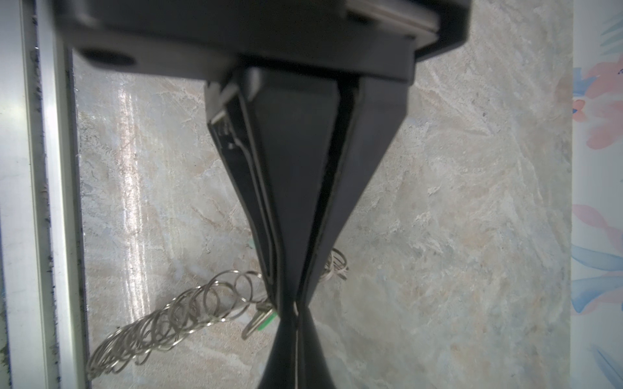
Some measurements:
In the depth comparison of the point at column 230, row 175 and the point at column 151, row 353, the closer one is the point at column 230, row 175.
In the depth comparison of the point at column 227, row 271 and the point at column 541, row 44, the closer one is the point at column 227, row 271.
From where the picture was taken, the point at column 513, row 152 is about 0.338 m away.
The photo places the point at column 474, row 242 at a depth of 0.317 m.
